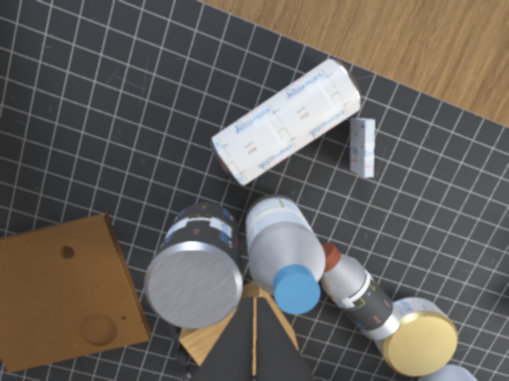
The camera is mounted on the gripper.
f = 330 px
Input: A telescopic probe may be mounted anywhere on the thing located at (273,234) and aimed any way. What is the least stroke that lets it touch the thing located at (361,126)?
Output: 7 centimeters
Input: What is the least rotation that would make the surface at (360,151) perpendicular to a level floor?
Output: 1°
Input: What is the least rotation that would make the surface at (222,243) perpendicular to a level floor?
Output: 0°
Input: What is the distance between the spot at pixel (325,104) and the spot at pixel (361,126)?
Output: 5 centimeters
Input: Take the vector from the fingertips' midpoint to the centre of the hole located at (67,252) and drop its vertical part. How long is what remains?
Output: 19 centimeters
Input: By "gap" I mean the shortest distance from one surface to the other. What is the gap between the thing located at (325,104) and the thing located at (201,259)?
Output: 3 centimeters
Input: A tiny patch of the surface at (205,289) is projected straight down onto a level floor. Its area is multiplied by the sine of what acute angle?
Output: 90°
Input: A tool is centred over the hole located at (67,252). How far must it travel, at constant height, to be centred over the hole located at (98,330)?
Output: 10 centimeters
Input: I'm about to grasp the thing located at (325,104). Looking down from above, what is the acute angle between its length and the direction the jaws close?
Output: 34°
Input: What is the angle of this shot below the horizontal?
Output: 75°
